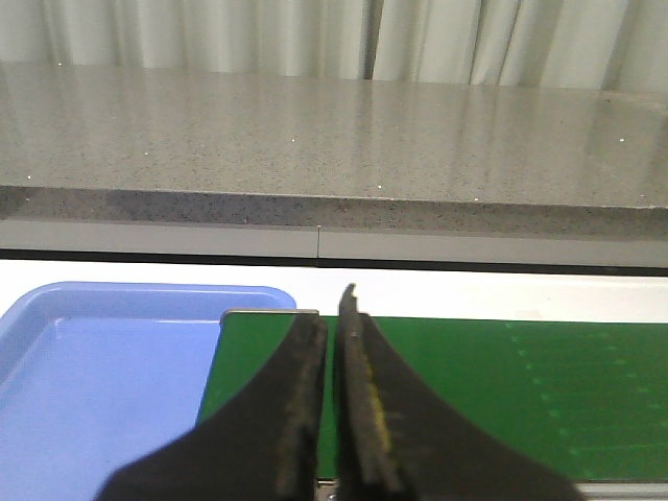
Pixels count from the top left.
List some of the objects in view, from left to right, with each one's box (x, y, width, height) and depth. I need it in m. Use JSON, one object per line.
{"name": "blue plastic tray", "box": [0, 283, 295, 218], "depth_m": 0.444}
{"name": "green tray", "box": [198, 312, 470, 169], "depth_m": 0.354}

